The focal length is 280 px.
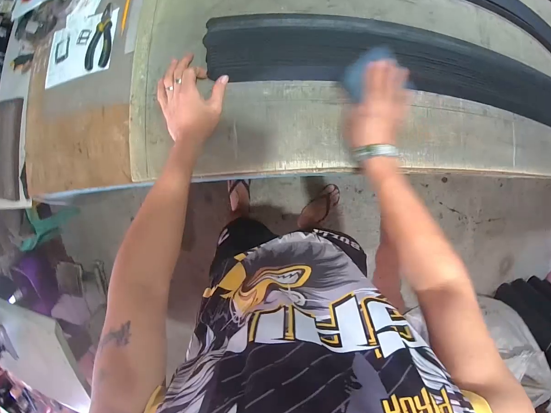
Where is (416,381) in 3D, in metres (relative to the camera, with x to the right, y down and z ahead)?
(0.110, 0.146, 0.178)

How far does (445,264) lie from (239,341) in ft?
0.90

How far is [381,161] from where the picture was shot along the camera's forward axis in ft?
1.34

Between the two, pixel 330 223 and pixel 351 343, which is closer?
pixel 351 343

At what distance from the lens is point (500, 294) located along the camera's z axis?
145.3 centimetres

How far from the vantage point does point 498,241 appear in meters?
1.36

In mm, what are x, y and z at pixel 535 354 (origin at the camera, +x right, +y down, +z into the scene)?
(1192, 721, 765)

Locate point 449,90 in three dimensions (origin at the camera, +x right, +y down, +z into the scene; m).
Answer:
(0.325, -0.231, 0.434)

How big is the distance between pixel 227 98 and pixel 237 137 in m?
0.07

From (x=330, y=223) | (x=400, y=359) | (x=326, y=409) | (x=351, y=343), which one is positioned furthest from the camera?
(x=330, y=223)

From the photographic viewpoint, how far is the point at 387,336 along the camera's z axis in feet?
0.75

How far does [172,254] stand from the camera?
1.137ft

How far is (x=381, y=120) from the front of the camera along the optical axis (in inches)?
16.60

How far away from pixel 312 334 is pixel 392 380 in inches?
3.28

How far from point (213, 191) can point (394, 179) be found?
100.7cm

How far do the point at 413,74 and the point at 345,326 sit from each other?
1.444ft

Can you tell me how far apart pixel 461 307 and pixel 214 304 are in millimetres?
332

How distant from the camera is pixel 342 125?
463mm

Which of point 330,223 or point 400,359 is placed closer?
point 400,359

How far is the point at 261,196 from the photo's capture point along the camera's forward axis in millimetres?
1309

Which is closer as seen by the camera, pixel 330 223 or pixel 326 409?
pixel 326 409

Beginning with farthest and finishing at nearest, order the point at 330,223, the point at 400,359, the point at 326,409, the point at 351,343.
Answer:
the point at 330,223 > the point at 351,343 > the point at 400,359 > the point at 326,409

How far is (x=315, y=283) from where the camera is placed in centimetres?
32.5
